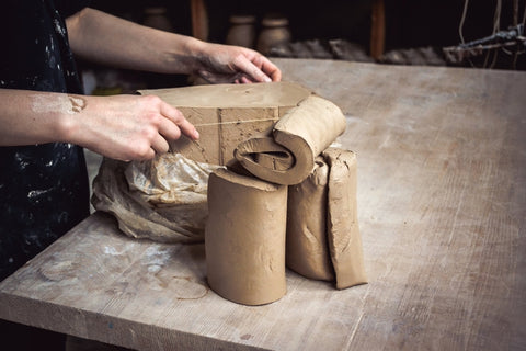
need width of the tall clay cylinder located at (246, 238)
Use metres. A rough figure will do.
The width of the tall clay cylinder located at (246, 238) is 0.10 m.
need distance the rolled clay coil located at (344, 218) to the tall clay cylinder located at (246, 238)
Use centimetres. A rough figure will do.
The Euclidean distance from the rolled clay coil located at (344, 218) to the tall clay cylinder located at (246, 238) measures 13 cm.
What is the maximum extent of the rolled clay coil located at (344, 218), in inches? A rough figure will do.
End to end, the rolled clay coil located at (344, 218) spans about 7 in.
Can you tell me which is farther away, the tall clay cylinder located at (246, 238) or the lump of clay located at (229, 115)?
Measured from the camera, the farther of the tall clay cylinder located at (246, 238) and the lump of clay located at (229, 115) is the lump of clay.
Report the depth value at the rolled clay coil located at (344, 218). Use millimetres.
The rolled clay coil located at (344, 218) lies at roughly 1112 mm from the camera.
